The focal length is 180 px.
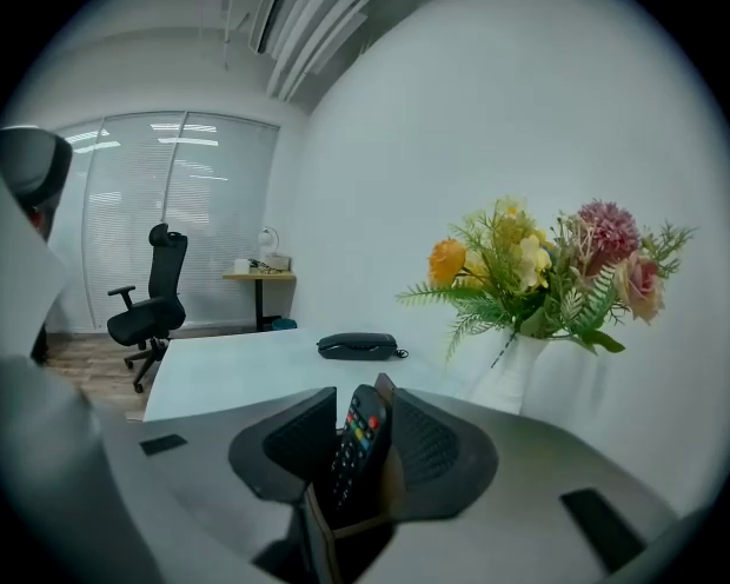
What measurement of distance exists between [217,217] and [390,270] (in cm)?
189.1

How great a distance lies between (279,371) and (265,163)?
84.40 inches

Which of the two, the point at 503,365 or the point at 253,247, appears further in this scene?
the point at 253,247

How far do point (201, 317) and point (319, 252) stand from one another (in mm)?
1599

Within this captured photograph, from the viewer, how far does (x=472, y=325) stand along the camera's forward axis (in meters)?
0.153

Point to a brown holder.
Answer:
[390, 477]

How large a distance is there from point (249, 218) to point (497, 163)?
204.2 centimetres

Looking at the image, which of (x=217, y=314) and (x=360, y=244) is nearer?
(x=360, y=244)

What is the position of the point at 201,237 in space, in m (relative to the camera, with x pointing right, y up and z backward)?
(-1.624, 0.557, -1.362)

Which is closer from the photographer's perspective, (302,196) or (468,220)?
(468,220)

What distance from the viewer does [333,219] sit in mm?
952

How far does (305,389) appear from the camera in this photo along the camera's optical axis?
29.0 centimetres

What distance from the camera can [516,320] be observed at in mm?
137

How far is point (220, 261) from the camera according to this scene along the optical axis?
152.3 cm

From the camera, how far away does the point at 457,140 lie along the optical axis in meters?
0.374

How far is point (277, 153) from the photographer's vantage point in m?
1.531

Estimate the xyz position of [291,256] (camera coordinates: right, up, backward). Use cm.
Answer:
(-73.8, 36.3, -169.1)

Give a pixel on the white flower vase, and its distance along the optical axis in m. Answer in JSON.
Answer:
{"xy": [511, 375], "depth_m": 0.156}

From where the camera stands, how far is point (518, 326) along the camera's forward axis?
0.453 feet
